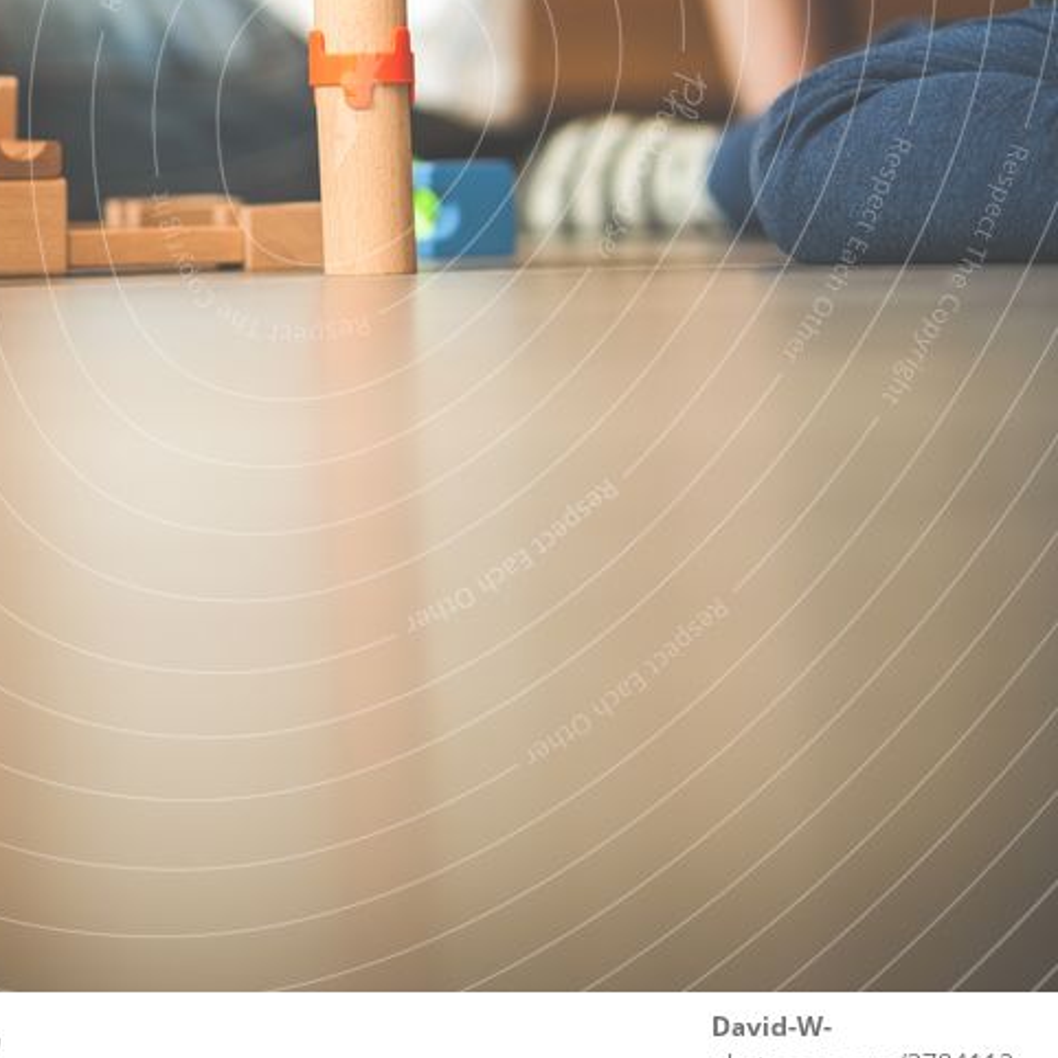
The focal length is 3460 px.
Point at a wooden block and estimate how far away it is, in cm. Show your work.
Pixel: (152, 246)
Edge pixels: (69, 249), (242, 244)
Size in pixels = sqrt((242 - 69)^2 + (249 - 244)^2) = 173 px
True size ≈ 8.3 cm
Distance = focal length * true size / size in pixels = 3460 * 8.3 / 173 = 166.0 cm
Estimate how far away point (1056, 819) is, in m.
0.847
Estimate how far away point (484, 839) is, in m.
0.842
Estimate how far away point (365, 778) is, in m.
0.856
